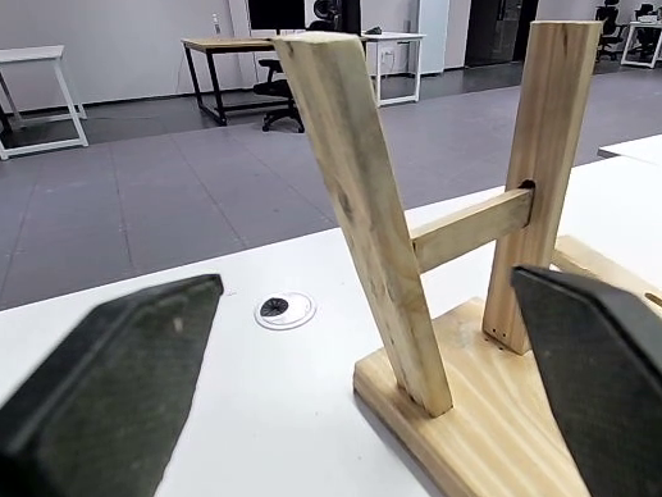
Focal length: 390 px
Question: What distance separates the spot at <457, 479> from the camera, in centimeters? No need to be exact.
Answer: Approx. 21 centimeters

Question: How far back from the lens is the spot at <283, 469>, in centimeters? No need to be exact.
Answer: Approx. 25 centimeters

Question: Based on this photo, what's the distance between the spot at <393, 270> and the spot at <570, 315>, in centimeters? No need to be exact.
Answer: Approx. 12 centimeters

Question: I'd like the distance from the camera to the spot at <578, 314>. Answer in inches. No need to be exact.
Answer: Approx. 3 inches

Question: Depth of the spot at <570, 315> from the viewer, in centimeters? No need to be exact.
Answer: Approx. 7 centimeters

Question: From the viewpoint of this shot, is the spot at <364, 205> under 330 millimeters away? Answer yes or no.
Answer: Yes

